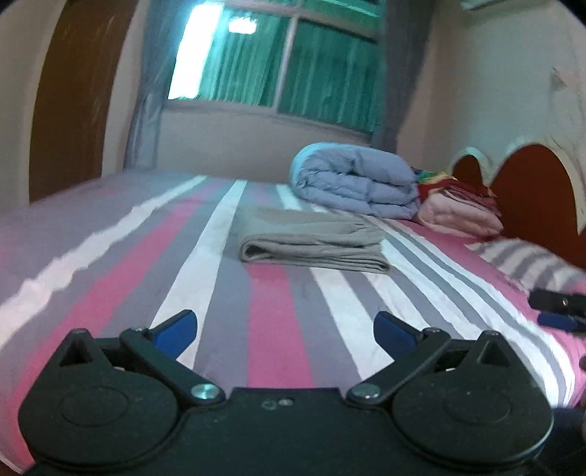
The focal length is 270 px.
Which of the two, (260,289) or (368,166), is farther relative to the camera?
(368,166)

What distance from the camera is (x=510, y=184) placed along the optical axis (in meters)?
1.02

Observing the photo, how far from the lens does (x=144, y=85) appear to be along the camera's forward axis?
4.348ft

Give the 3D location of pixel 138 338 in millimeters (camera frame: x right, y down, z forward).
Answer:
(-54, 32, 83)

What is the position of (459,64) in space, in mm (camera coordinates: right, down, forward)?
(1269, -1371, 1368)

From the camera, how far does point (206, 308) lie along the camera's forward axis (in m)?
0.29

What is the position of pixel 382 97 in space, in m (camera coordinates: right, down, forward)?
(0.682, -1.091, 1.662)

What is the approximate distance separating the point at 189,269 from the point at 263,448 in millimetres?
353

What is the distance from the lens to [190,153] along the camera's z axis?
165.9cm

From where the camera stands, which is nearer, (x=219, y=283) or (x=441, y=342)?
(x=441, y=342)

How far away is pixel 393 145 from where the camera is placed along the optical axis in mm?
1806

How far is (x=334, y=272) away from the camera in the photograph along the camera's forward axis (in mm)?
448

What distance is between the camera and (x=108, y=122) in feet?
4.78

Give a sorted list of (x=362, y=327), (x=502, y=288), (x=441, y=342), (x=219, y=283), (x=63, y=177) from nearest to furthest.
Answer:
(x=441, y=342) → (x=362, y=327) → (x=219, y=283) → (x=502, y=288) → (x=63, y=177)

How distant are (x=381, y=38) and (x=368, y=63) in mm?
258

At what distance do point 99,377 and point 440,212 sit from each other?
4.024ft

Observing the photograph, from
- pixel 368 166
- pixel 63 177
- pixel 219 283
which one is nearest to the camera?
pixel 219 283

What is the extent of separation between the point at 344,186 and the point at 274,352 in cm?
88.8

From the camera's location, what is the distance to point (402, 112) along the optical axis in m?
1.72

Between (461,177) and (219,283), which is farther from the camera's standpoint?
(461,177)

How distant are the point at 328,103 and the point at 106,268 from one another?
1935 millimetres

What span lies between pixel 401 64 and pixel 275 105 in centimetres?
101.6

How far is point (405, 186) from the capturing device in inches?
41.48
